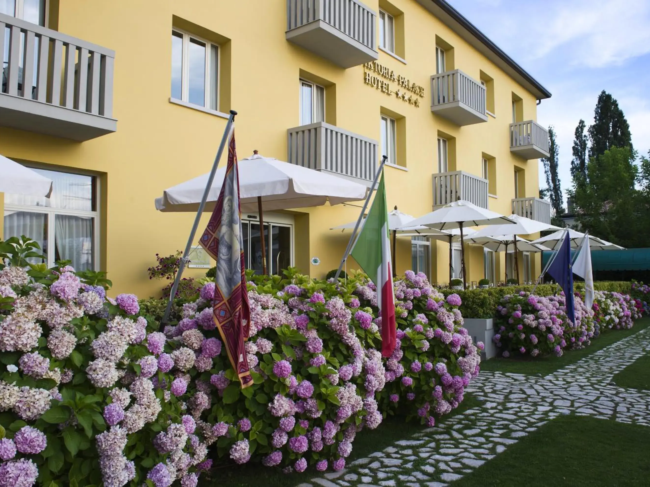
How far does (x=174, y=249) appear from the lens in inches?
356

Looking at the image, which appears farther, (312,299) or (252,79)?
(252,79)

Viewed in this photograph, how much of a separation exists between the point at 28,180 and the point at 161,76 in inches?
191

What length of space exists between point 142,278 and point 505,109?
1714 cm

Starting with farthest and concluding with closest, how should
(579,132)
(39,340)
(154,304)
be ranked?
(579,132) → (154,304) → (39,340)

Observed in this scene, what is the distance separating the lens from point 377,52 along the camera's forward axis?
12.9 metres

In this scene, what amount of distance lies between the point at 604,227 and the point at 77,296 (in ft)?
93.5

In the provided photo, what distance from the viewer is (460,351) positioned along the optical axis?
5997 mm

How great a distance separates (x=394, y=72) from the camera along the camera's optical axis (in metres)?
14.7

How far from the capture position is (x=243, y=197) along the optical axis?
5.87 metres

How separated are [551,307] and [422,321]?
5534 mm

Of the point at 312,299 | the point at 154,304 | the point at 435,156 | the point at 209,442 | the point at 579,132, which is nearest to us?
the point at 209,442

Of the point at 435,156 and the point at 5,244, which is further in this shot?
the point at 435,156

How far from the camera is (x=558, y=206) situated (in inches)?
1999

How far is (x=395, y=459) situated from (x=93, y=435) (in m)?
2.67

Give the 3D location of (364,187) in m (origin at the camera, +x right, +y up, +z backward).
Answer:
(0.49, 0.71, -6.91)

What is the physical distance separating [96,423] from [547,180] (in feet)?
175

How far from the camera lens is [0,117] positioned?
266 inches

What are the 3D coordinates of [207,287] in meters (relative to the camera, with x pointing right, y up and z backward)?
(-0.89, -0.33, -4.14)

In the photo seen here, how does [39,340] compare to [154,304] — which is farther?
[154,304]

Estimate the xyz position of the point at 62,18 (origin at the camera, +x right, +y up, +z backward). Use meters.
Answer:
(-3.67, 3.15, -7.60)

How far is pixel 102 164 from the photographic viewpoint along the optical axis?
8.10 meters

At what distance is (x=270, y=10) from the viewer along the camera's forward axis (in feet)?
36.2
